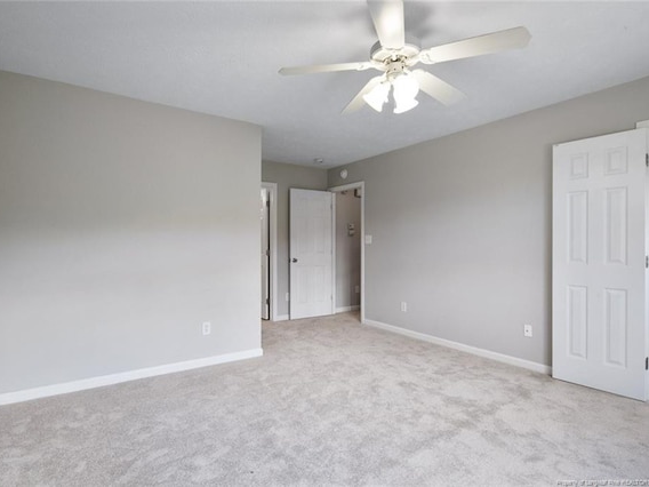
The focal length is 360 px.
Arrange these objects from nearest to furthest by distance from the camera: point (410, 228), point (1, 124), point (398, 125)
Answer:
point (1, 124), point (398, 125), point (410, 228)

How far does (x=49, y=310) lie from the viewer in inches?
105

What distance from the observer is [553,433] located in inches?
87.5

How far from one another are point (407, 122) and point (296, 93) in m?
1.34

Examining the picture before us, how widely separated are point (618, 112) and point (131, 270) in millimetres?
4158

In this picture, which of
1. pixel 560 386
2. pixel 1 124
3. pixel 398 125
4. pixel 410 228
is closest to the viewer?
pixel 1 124

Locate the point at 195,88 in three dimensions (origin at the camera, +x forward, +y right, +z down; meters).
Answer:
(2.82, -1.03, -1.24)

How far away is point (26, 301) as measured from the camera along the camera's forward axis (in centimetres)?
258

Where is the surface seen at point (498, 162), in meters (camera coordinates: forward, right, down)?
(3.62, 1.74, -0.81)

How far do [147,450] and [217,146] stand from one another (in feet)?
8.55

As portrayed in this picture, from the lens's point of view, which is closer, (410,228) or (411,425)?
(411,425)

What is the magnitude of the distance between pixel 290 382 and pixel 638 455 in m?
2.23

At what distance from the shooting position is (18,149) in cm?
257

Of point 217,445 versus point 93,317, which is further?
point 93,317

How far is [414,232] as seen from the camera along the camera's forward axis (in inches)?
177

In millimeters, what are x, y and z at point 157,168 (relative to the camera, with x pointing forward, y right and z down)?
(3157, -1511, -674)

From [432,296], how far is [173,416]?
3030 mm

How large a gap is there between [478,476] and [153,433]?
1.86 m

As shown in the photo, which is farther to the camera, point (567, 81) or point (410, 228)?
point (410, 228)

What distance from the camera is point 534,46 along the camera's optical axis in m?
2.27

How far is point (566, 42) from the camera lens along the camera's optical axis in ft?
7.32

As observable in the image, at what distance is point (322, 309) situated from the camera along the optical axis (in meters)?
5.73

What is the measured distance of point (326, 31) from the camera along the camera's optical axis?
6.78 ft
